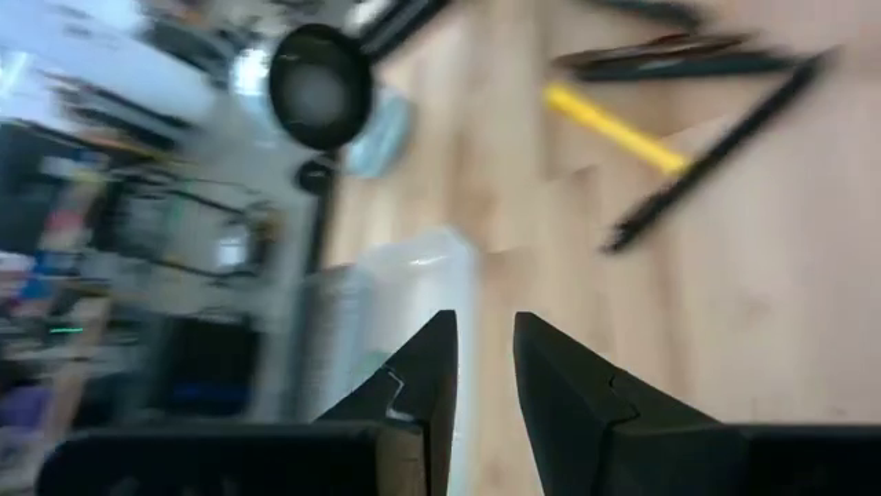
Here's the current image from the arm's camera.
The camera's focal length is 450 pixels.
Sideways and up-down adjustment to point the claw at the yellow pencil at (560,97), in inches? right by 3.0 and up by 2.0
Looking at the gripper, is the dark pen at (640,219) off to its left or its right? right
how far forward must the claw go to be level with the dark pen at (640,219)
[inches] Number only. 6.3
Along the approach direction, how far is the yellow pencil past the fingertips, in inches? Number only. 10.2
